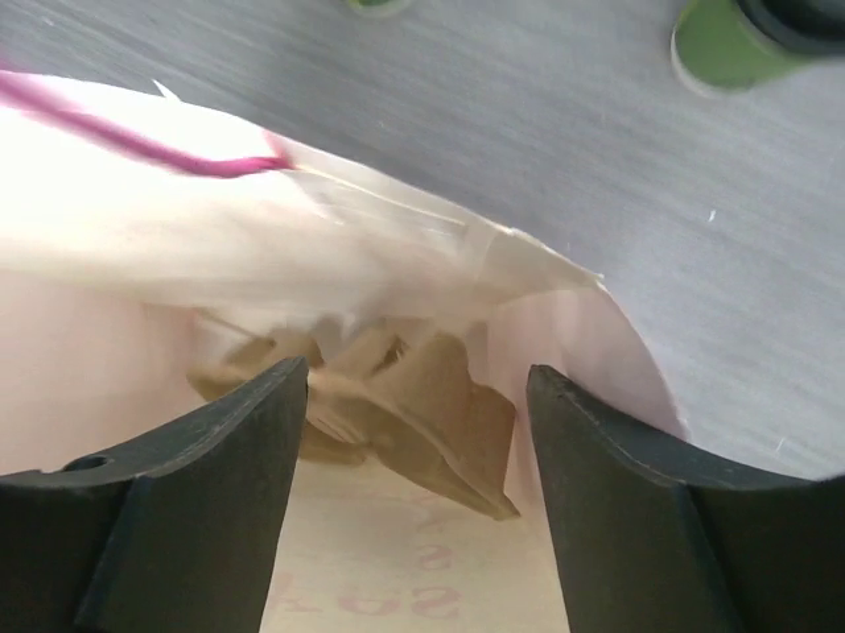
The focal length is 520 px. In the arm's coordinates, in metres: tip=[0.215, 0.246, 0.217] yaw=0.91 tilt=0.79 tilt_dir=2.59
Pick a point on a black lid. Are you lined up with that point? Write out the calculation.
Black lid: pixel (808, 27)
Going straight down, the gripper lands at: (453, 314)
Gap right in the picture: about 0.150 m
Gap up in the picture: about 0.131 m
Picture right, in the arm's axes = (cos(yaw), sin(yaw)) = (cos(0.91), sin(0.91)) = (0.614, 0.790)
Picture up, in the arm's axes = (-sin(yaw), cos(yaw)) = (-0.790, 0.614)
Move = gap right * picture right + gap up * picture up = 0.150 * (0.614, 0.790) + 0.131 * (-0.790, 0.614) = (-0.011, 0.199) m
Target = tip + move = (0.215, 0.246) + (-0.011, 0.199) = (0.204, 0.445) m
Length of the move = sqrt((-0.011)^2 + 0.199^2) = 0.199 m
Lined up (within 0.02 m)? 0.199 >= 0.02, so no
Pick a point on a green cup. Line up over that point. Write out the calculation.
Green cup: pixel (722, 53)
Going straight down, the gripper lands at: (453, 314)
Gap right in the picture: about 0.137 m
Gap up in the picture: about 0.140 m
Picture right, in the arm's axes = (cos(yaw), sin(yaw)) = (cos(0.91), sin(0.91)) = (0.614, 0.790)
Picture up, in the arm's axes = (-sin(yaw), cos(yaw)) = (-0.790, 0.614)
Move = gap right * picture right + gap up * picture up = 0.137 * (0.614, 0.790) + 0.140 * (-0.790, 0.614) = (-0.026, 0.194) m
Target = tip + move = (0.215, 0.246) + (-0.026, 0.194) = (0.189, 0.440) m
Length of the move = sqrt((-0.026)^2 + 0.194^2) = 0.196 m
Lined up already (within 0.02 m)? 0.196 >= 0.02, so no
